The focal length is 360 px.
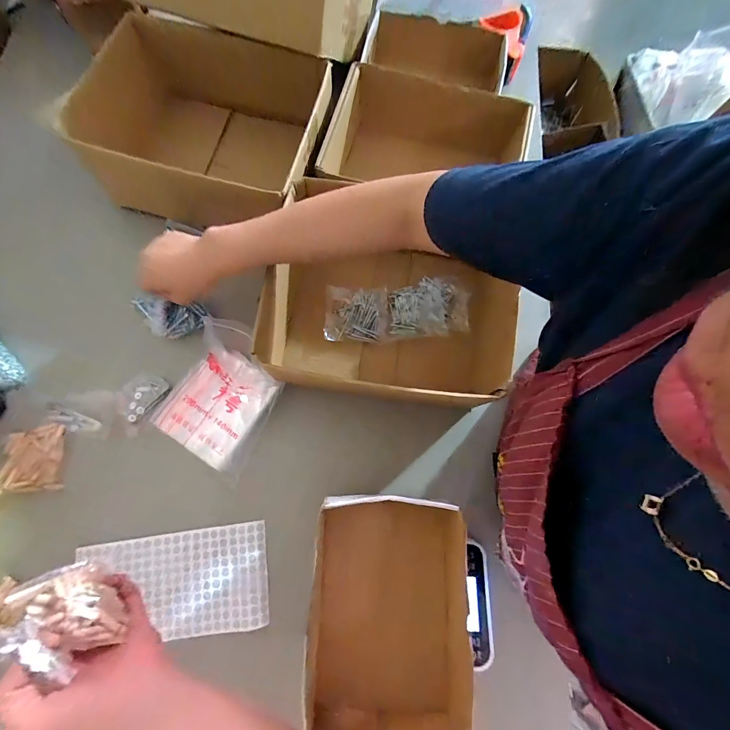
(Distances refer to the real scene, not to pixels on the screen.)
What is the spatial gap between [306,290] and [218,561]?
388mm

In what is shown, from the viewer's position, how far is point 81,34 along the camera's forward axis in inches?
23.93

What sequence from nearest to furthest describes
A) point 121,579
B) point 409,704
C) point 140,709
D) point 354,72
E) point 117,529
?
point 140,709
point 121,579
point 409,704
point 117,529
point 354,72

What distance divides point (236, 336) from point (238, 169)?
1.057 ft

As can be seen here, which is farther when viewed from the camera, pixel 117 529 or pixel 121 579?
pixel 117 529

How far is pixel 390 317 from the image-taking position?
547mm

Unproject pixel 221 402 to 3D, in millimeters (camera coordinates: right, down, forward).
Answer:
(-203, 53, 509)

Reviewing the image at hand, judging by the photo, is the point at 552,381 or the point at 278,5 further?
the point at 278,5

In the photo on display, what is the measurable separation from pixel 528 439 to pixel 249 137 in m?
0.64

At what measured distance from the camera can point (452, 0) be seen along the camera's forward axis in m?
0.59

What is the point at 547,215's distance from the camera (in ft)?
0.90

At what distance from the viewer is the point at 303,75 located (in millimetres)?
560

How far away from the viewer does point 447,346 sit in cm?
52.3

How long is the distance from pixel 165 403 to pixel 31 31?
2.220ft

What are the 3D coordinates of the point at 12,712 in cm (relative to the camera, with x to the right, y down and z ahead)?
(-24.8, 24.4, 25.2)

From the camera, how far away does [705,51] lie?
3.636ft

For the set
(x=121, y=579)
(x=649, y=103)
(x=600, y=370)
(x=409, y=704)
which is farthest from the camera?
(x=649, y=103)

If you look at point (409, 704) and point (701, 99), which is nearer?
point (409, 704)

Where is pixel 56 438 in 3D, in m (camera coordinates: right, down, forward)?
(-0.426, 0.102, 0.497)

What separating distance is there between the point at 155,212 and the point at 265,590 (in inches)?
22.63

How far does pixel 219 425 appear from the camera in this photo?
49.9 centimetres

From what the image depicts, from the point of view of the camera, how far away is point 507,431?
1.173ft

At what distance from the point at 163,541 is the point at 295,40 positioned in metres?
0.93
